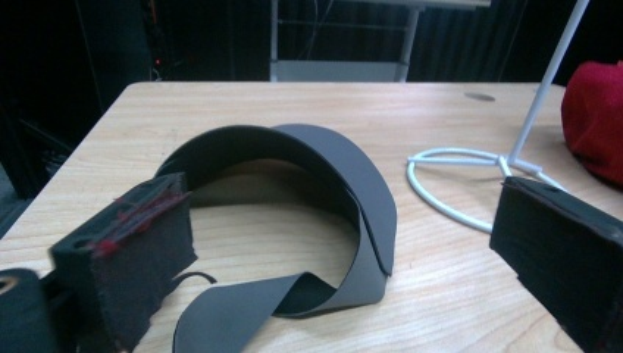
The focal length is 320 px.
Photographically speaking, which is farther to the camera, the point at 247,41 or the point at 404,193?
the point at 247,41

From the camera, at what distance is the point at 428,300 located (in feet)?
0.559

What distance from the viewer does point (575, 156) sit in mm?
348

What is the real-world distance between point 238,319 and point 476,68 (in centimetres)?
276.9

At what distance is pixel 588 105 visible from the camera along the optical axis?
32.2 centimetres

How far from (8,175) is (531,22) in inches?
83.29

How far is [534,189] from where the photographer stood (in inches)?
3.18

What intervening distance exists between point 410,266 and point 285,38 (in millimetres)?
1959

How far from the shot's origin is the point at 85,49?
1083 mm

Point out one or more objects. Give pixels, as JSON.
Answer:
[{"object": "loose band", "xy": [243, 309]}]

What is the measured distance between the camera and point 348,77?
183.4 cm

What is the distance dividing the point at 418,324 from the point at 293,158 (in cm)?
11.4

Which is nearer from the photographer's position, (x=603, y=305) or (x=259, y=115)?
(x=603, y=305)

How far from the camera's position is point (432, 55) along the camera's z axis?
2290 millimetres

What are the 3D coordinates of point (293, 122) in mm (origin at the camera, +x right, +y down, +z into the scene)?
(-22, -64, 377)

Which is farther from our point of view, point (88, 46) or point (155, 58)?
point (155, 58)

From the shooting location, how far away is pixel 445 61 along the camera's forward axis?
2.337m

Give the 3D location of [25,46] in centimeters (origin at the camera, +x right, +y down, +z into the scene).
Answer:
(-94.3, -43.1, 104.6)
